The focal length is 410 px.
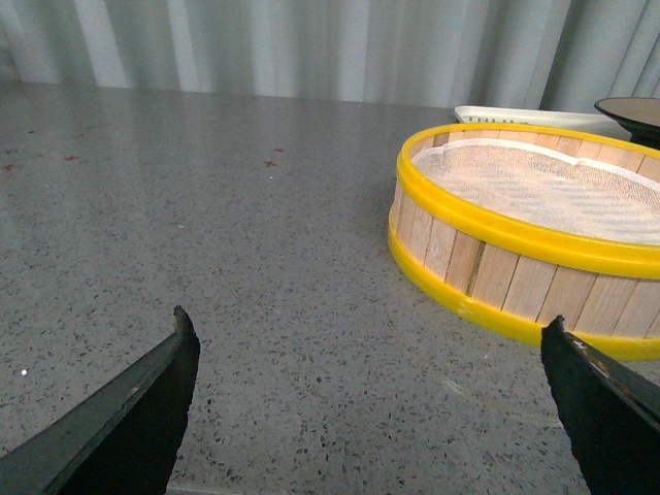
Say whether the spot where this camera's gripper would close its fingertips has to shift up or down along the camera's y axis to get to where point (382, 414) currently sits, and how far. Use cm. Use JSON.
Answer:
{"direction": "down", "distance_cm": 4.8}

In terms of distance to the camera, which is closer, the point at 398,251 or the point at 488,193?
the point at 398,251

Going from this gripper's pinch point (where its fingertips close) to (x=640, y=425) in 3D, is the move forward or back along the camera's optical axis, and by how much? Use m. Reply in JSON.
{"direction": "back", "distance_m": 0.030}

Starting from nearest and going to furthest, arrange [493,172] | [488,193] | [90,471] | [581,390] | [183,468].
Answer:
[90,471]
[581,390]
[183,468]
[488,193]
[493,172]

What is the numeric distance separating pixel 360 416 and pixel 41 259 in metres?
0.231

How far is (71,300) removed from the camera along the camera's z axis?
0.234m

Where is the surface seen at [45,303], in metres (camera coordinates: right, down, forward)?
(-0.160, 0.028, 0.230)

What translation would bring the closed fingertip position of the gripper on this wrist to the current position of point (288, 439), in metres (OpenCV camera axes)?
(-0.026, 0.054, 0.064)

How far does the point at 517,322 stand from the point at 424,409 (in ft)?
0.243

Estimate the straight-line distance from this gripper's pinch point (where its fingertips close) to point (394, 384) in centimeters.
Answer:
10.2

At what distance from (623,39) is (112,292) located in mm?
778

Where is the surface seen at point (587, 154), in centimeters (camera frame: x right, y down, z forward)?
(22.0, -8.5, 34.9)

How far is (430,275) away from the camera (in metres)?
0.245

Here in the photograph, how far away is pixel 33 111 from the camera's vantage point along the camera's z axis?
1.902 feet

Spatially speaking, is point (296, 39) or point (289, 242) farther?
point (296, 39)

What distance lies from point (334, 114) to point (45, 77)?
0.546m

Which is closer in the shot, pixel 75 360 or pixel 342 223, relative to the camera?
pixel 75 360

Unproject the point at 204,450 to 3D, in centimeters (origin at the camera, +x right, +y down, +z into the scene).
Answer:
(-4.9, 7.7, 16.1)

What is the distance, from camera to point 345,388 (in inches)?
7.45

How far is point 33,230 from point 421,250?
0.277 m

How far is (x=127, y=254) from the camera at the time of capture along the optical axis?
0.276 metres

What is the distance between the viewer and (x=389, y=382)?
7.63 inches

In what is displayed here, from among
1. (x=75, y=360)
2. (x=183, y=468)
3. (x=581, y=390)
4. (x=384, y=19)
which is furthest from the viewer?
(x=384, y=19)

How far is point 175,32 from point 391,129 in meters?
0.404

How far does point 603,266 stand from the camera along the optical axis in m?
0.185

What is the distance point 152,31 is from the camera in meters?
0.695

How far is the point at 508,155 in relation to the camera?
0.367 m
